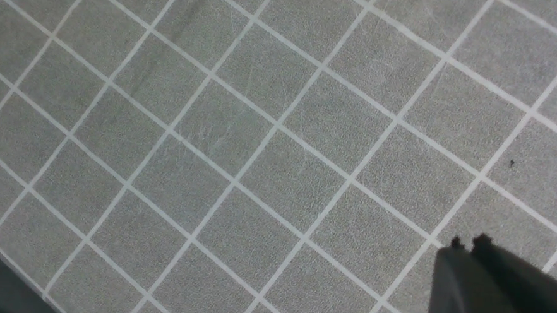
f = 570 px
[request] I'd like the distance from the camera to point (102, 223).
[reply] 32.5 cm
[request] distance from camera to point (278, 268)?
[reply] 30.4 cm
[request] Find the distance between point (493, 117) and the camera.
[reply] 29.3 cm
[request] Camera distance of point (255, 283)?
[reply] 30.5 cm
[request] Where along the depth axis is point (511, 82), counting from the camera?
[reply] 29.4 cm
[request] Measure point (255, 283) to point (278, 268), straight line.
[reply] 1.5 cm
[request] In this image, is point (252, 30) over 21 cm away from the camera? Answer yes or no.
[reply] Yes
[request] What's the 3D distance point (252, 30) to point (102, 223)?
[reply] 14.0 cm
